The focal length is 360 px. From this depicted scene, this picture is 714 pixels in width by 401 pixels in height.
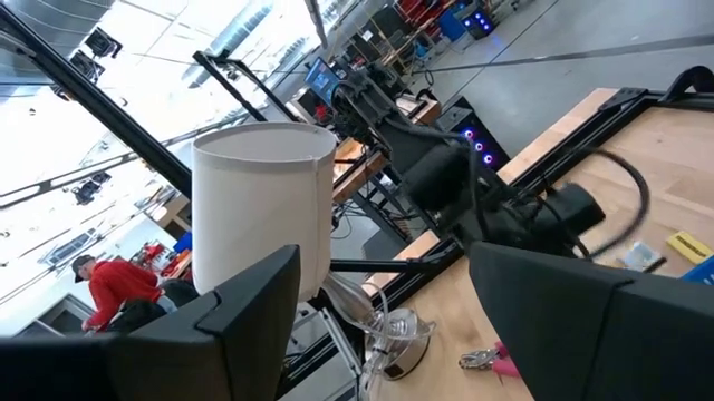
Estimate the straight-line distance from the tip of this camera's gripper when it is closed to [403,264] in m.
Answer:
0.67

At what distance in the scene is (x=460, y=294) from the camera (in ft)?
2.20

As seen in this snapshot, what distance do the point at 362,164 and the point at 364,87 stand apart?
1.65 m

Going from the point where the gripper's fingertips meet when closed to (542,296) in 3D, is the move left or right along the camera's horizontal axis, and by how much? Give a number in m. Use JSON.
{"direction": "right", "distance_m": 0.027}

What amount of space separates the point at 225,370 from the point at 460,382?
55.0 centimetres

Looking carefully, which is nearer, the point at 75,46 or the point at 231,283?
the point at 231,283

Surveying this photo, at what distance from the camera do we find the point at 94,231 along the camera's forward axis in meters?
4.77

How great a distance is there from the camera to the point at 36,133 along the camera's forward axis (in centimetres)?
307.2

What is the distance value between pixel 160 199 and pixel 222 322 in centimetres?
572.1

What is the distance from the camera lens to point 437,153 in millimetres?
359

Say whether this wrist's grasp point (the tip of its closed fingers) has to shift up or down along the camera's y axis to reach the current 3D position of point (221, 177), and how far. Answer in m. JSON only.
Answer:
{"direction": "up", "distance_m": 0.045}

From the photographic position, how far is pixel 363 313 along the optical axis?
63.4 cm

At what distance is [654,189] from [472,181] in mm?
378

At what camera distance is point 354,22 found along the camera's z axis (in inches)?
201.80

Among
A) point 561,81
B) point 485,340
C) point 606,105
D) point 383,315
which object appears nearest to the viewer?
point 485,340

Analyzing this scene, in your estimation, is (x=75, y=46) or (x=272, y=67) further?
(x=272, y=67)

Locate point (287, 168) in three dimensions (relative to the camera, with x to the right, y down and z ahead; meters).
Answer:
(-0.087, -0.039, 0.464)

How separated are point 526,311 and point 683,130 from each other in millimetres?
698

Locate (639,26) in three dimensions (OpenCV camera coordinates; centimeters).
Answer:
(225.8, -137.5, 285.8)

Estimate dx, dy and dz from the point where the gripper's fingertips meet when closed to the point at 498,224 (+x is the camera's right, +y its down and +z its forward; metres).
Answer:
(0.111, 0.003, 0.200)

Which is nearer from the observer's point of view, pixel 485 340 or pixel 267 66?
pixel 485 340

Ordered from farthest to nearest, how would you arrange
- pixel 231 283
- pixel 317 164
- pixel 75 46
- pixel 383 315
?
pixel 75 46 > pixel 383 315 > pixel 317 164 > pixel 231 283

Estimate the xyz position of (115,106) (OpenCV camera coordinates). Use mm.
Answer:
(-432, -167, 646)

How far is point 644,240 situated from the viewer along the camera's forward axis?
479 millimetres

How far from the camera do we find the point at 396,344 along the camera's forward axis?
621 mm

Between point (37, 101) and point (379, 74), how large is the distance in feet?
11.52

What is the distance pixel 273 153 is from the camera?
57.3cm
